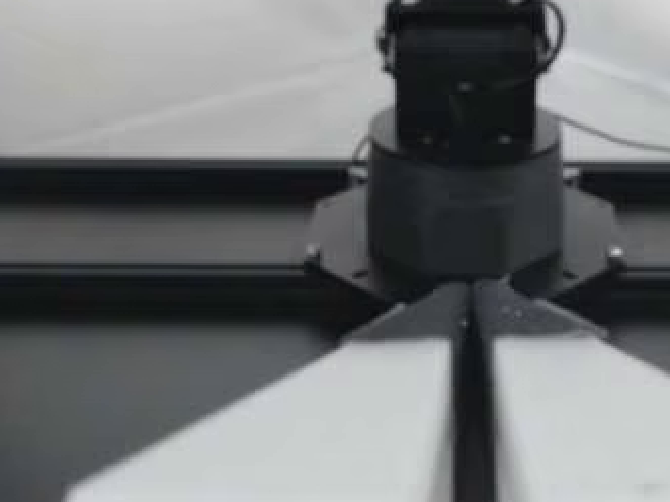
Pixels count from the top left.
Measured from the camera, the closer of the spot at (13, 312) and the spot at (63, 203) is the spot at (13, 312).
The depth of the spot at (96, 55) is 1046 millimetres.
The spot at (229, 175) sits 946 millimetres from the camera.
From the lens, the spot at (98, 1) is about 1028 millimetres away.
The depth of the spot at (191, 132) is 1052 millimetres.
As the crow flies, the spot at (13, 312) to the spot at (217, 81) is 332 millimetres.
